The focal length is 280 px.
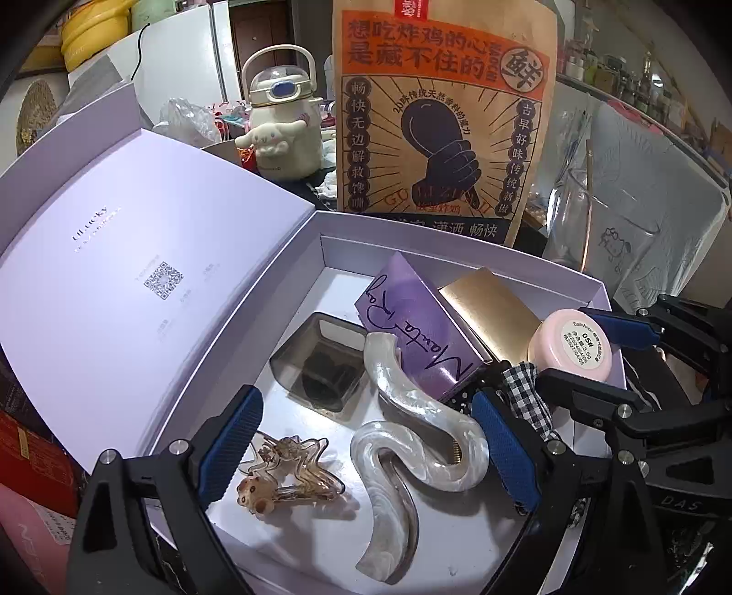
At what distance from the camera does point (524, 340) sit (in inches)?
5.59

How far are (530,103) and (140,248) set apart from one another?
0.880 ft

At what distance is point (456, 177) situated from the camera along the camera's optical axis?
0.582ft

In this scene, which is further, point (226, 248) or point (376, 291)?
point (376, 291)

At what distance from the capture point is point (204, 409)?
4.91 inches

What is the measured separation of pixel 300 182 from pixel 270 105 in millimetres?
119

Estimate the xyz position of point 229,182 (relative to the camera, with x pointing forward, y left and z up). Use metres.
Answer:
(0.175, 0.100, 0.094)

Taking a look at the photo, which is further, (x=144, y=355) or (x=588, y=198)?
(x=588, y=198)

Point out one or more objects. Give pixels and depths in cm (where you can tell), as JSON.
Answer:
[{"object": "white box", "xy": [458, 256], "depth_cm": 18.7}, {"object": "pearly wavy clip", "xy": [412, 440]}]

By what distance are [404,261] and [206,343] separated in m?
0.124

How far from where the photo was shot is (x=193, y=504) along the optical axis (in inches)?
1.82

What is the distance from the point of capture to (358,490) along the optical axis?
130 millimetres

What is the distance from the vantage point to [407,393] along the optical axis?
122 mm

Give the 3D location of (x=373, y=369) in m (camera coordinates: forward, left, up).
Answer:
(0.133, -0.004, -0.029)

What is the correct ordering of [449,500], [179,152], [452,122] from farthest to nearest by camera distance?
1. [179,152]
2. [452,122]
3. [449,500]

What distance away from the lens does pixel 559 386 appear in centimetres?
10.0

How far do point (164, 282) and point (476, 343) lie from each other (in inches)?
6.81

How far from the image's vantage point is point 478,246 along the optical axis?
6.86 inches
